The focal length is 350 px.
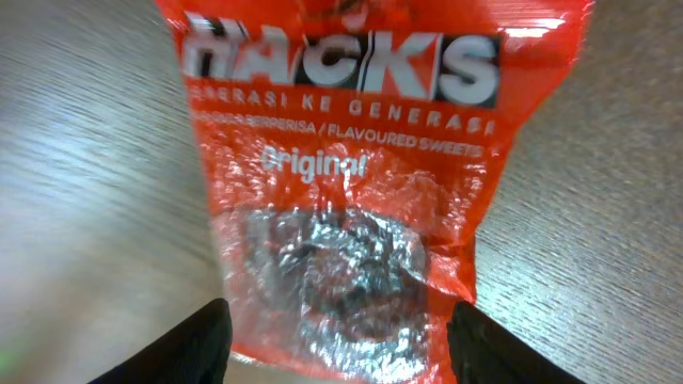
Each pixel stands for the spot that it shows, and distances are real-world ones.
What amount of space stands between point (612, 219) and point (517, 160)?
0.04 m

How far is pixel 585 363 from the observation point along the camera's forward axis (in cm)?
14.7

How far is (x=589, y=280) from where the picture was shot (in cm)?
13.1

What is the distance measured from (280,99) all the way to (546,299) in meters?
0.13

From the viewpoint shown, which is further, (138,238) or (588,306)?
(138,238)

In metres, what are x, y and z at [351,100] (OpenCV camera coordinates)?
(0.004, -0.027, 0.106)

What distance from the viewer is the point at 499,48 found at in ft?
0.33

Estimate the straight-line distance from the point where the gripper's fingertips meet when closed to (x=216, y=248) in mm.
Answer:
87

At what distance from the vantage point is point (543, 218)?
0.410 feet

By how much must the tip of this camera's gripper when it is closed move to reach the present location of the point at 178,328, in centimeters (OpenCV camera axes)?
(-3.4, -0.5, -2.1)

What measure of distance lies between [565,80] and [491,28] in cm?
3.0

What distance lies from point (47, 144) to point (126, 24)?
0.07 m

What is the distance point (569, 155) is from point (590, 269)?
0.156 feet

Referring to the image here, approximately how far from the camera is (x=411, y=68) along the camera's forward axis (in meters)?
0.10

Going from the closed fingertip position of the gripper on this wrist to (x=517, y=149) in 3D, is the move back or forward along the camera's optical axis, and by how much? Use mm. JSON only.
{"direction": "forward", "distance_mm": 23}

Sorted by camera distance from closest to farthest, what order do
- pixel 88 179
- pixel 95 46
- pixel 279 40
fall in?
1. pixel 279 40
2. pixel 95 46
3. pixel 88 179

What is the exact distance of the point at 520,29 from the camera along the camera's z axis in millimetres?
100

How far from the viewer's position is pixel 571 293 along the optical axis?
0.444ft

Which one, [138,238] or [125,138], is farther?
[138,238]

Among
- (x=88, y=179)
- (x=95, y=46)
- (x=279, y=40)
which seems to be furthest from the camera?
(x=88, y=179)

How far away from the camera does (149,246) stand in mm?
169

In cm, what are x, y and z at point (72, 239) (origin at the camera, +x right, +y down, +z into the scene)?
(-13.8, 2.5, 17.8)

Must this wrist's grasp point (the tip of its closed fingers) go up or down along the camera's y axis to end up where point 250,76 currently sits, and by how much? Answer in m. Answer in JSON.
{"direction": "up", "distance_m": 0.071}

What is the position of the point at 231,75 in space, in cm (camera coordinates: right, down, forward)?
(-3.5, -3.7, 11.2)

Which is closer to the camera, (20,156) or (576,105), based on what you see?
(576,105)

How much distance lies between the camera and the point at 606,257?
0.415 feet

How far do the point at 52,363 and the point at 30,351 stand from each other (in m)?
0.02
